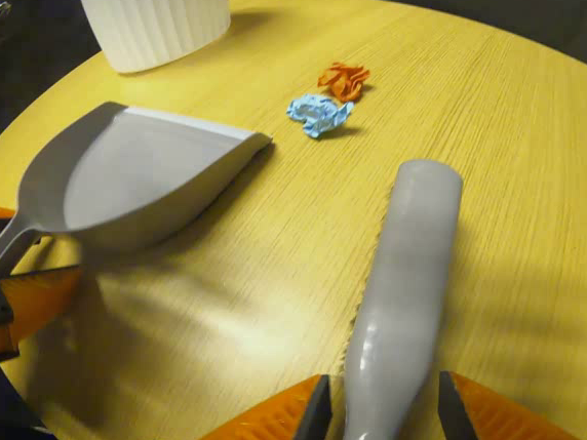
**Determine whether pixel (316,182) is positioned at a distance of less than 130 millimeters from the camera.**
No

**Determine whether pixel (298,429) is positioned at a distance of less than 36 millimeters from the camera.**
No

**Determine whether pixel (578,391) is positioned at a distance of less than 55 millimeters from the camera.**
No

**Determine whether pixel (326,145) is positioned at a distance of less than 100 millimeters from the camera.**
No

**Determine whether pixel (406,101) is positioned at a distance of less than 400 millimeters from the camera.**
Yes

**Determine whether pixel (228,401) is positioned at a distance of less than 70 millimeters from the camera.**
No

**How far is pixel (578,391) to pixel (298,429)? Measure in millimetres. Leave out the unit.**
187

